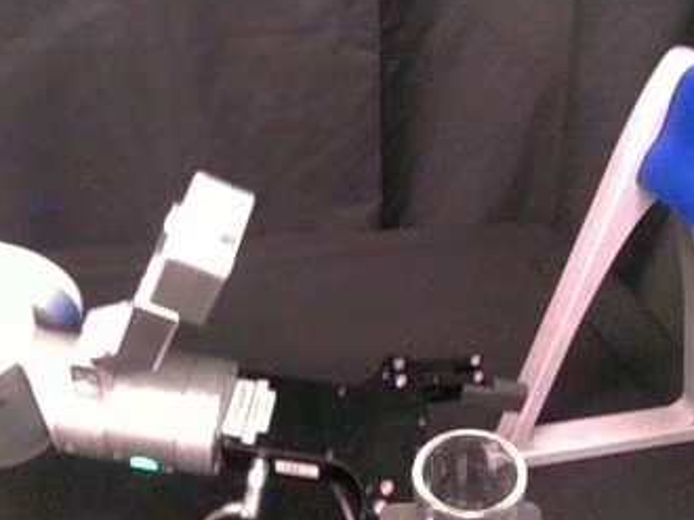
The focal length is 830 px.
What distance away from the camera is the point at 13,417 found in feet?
1.325

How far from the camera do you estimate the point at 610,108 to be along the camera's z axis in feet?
2.685

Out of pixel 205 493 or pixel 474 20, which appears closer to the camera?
pixel 205 493

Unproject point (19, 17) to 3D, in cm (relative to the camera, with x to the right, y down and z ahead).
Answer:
(-28.4, -21.1, 73.6)

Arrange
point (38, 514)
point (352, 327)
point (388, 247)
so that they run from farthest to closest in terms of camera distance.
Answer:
point (388, 247), point (352, 327), point (38, 514)

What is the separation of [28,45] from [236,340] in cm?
32.4

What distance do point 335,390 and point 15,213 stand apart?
1.749 feet

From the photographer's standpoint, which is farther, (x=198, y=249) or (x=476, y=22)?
(x=476, y=22)

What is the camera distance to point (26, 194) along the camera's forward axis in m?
0.824

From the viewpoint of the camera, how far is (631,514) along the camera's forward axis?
51.8 centimetres

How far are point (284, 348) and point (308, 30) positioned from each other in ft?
0.951

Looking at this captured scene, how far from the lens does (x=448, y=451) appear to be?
13.8 cm

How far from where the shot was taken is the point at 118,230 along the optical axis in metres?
0.851

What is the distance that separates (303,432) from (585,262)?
0.657 feet

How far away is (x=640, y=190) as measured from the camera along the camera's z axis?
1.524 ft

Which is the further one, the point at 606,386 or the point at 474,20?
the point at 474,20

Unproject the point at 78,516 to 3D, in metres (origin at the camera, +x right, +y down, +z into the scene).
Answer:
(-0.162, 0.156, 0.511)

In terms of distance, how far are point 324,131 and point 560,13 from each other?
0.824ft

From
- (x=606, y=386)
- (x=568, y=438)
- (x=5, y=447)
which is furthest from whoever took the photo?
(x=606, y=386)

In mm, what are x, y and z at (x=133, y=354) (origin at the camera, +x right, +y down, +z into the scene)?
(-90, 40, 357)

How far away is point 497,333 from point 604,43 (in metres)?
0.313

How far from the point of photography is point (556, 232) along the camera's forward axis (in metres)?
0.864

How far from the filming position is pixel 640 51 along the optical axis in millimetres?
788
